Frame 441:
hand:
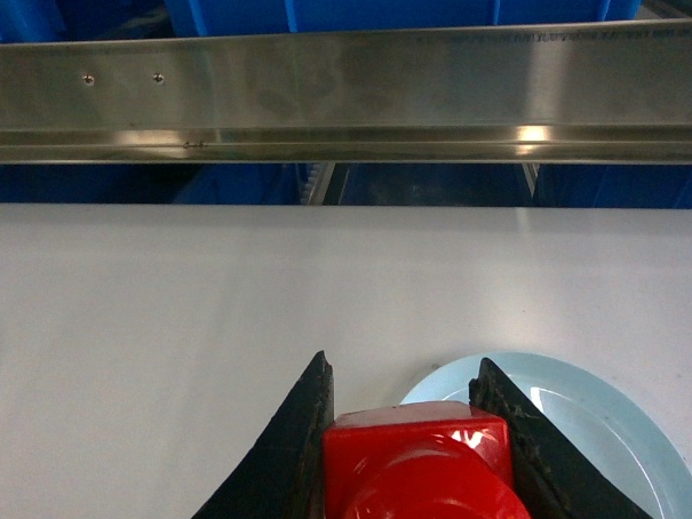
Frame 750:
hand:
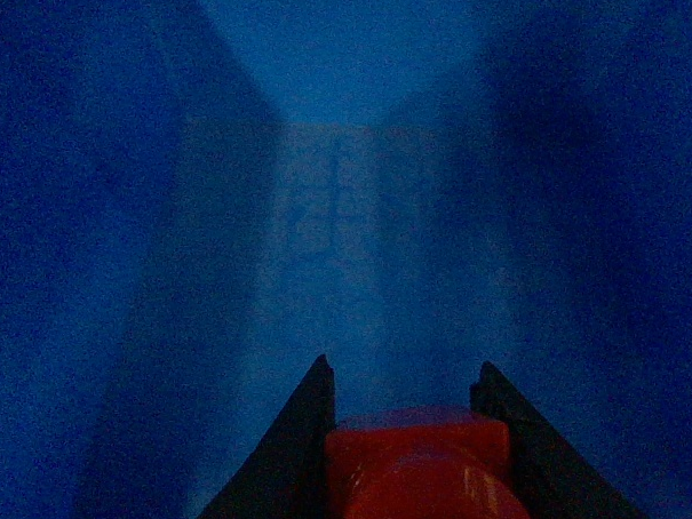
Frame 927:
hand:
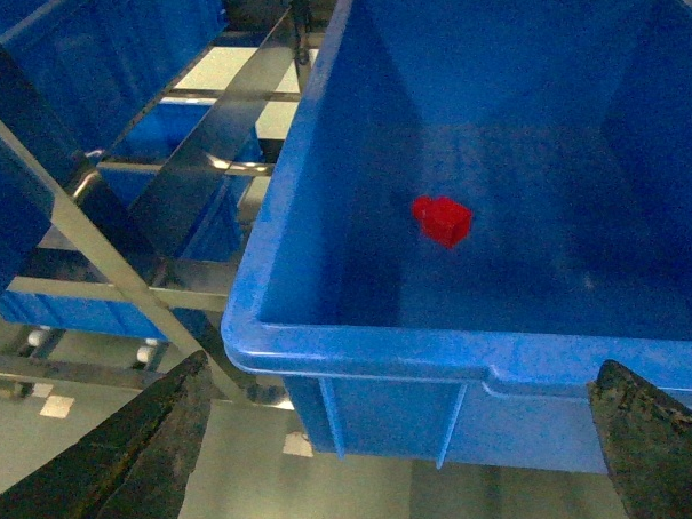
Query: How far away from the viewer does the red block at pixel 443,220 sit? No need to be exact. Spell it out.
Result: forty-five centimetres
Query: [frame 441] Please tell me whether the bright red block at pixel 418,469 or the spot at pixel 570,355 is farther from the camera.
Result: the spot at pixel 570,355
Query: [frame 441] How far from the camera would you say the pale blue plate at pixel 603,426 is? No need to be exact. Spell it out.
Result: twenty-nine centimetres
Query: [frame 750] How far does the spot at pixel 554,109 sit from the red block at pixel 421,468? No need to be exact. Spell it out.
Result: thirty-three centimetres
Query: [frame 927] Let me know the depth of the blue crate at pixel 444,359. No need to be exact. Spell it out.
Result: eighteen centimetres
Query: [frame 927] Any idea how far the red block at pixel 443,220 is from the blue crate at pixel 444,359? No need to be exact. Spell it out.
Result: twenty-eight centimetres
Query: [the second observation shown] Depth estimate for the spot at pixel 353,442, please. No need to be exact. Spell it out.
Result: seven centimetres
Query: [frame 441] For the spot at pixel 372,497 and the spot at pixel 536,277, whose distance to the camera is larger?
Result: the spot at pixel 536,277
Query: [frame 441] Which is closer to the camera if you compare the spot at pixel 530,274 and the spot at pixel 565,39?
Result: the spot at pixel 565,39
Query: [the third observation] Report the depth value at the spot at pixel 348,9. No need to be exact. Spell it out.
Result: forty-seven centimetres
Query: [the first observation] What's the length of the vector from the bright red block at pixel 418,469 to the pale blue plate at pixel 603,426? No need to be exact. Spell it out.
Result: twenty-eight centimetres
